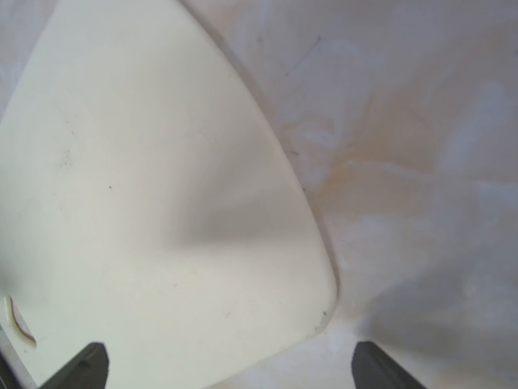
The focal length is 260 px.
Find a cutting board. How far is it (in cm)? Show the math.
Pixel: (142, 234)
Edges: (38, 40), (217, 381)
Size in pixels = √((217 − 38)² + (381 − 40)²) = 385 px
Physical size ≈ 19.9 cm
Distance = focal length × physical size ÷ size in pixels = 260 × 19.9 ÷ 385 = 13.4 cm
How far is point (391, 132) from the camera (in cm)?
8.2
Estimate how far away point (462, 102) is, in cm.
7.4
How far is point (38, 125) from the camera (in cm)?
15.6
